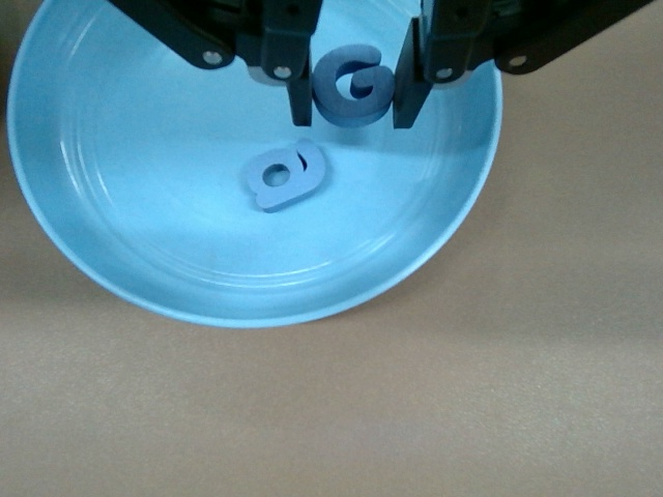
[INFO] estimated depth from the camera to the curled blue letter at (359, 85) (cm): 15.0
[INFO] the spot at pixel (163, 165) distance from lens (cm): 17.2
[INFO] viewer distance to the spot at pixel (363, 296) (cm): 13.8
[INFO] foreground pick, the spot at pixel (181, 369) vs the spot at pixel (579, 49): spot at pixel (181, 369)
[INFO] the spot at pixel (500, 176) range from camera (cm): 18.1
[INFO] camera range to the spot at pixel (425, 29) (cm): 10.7
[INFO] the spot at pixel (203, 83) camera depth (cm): 18.2
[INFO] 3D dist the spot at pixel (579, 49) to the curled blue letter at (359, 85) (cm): 12.8
